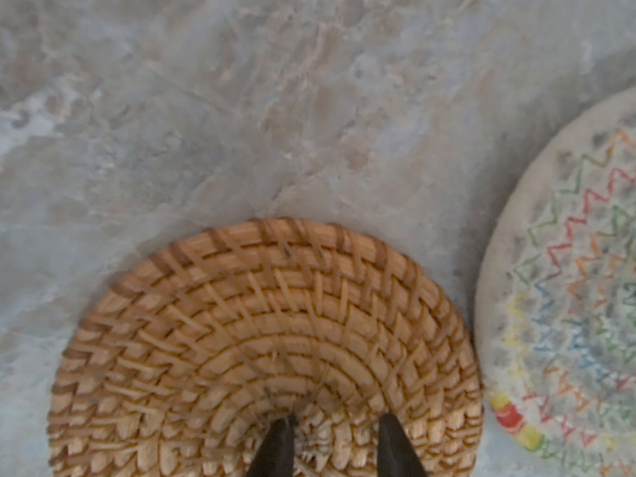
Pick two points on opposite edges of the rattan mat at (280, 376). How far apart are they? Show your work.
True size ≈ 10.0 cm
Endpoints: (56, 376), (478, 376)
Apparent size = 478 − 56 = 422 px
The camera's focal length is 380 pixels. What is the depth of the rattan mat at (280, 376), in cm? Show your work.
Distance = focal length × true size ÷ apparent size = 380 × 10.0 ÷ 422 = 9.0 cm
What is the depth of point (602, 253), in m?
0.094
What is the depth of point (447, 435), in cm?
10.2
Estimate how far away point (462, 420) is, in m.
0.102
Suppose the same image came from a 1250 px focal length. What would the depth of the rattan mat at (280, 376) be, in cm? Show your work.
Distance = focal length × true size ÷ apparent size = 1250 × 10.0 ÷ 422 = 29.6 cm
